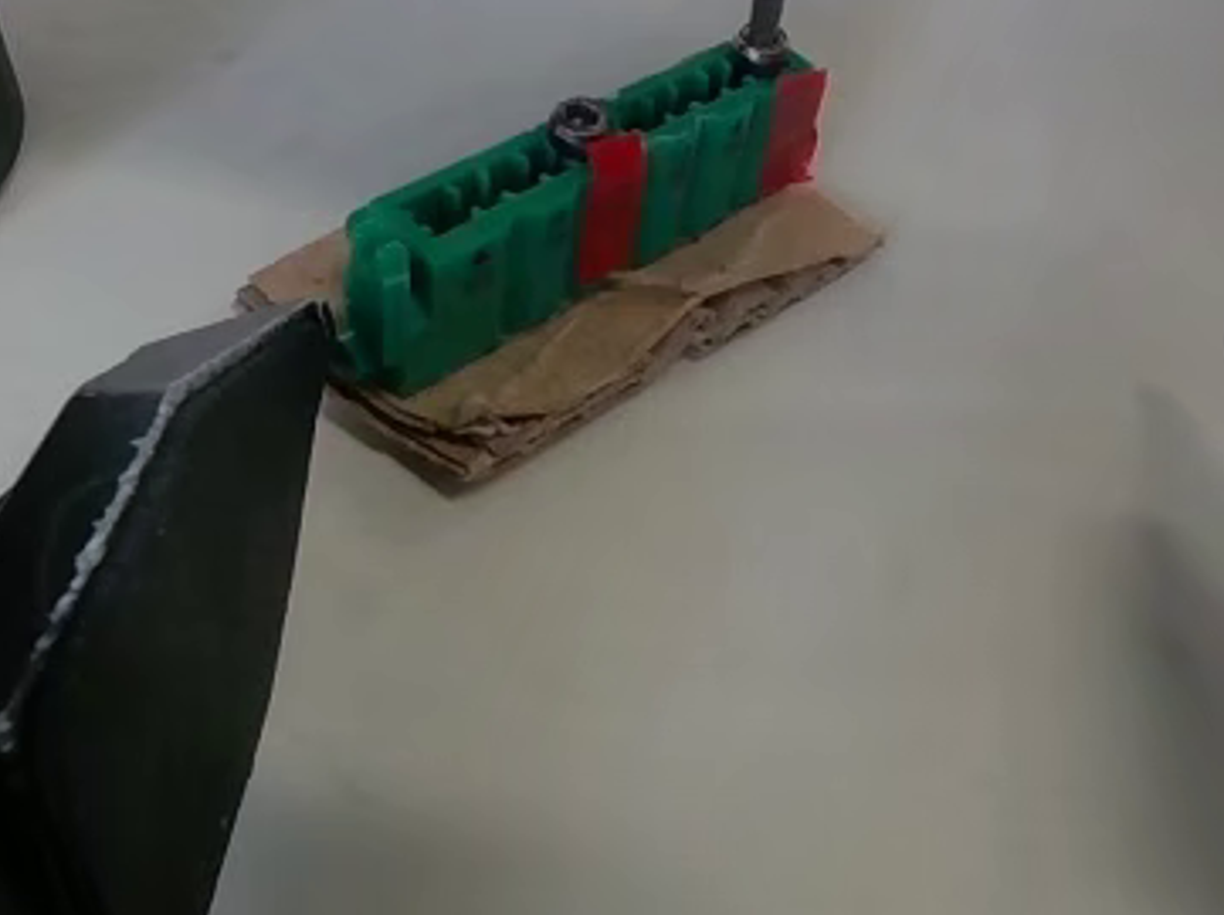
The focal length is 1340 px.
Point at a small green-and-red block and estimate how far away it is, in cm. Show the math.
Location: (489, 245)
Endpoints: (538, 130), (615, 269)
Size in pixels = √((615 − 538)² + (269 − 130)²) = 159 px
Physical size ≈ 1.3 cm
Depth = focal length × physical size ÷ size in pixels = 1340 × 1.3 ÷ 159 = 11.0 cm
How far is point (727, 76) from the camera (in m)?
0.121
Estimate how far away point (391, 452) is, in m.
0.106
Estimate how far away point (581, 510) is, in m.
0.104
